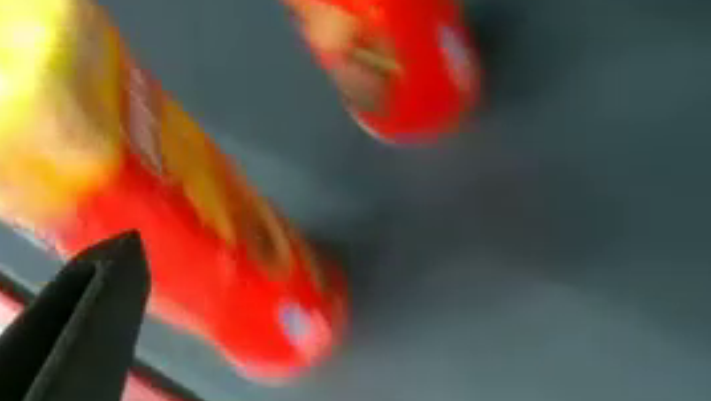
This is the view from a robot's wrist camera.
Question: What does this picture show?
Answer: It is a blurry close view of two mostly red, rounded objects on a dark grey surface, with a dark pointed gripper part at the lower left.

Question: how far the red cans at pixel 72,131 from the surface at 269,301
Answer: approx 11.9cm

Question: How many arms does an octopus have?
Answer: Eight arms

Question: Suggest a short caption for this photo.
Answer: Blurry red containers on grey

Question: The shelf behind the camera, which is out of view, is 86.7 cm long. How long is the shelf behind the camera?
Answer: The shelf is 86.7 cm long.

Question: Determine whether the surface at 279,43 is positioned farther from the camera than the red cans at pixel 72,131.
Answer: Yes.

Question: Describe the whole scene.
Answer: Two red objects with yellow and brown markings, which look like cans or tubes, lie at a slant on a plain dark grey surface. One is on the left and the other is cut off by the top edge. A black pointed part, likely a gripper finger, pokes in at the lower left, and the view is blurred.

